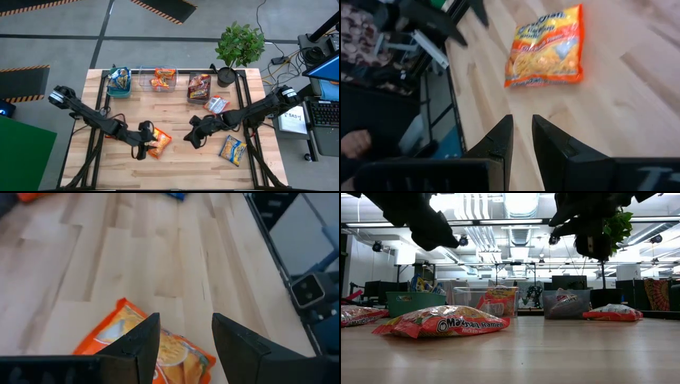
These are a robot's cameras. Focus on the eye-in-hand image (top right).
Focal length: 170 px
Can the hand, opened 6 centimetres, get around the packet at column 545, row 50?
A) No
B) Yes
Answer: A
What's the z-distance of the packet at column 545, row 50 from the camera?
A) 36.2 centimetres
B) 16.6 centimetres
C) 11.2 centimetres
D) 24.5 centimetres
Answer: D
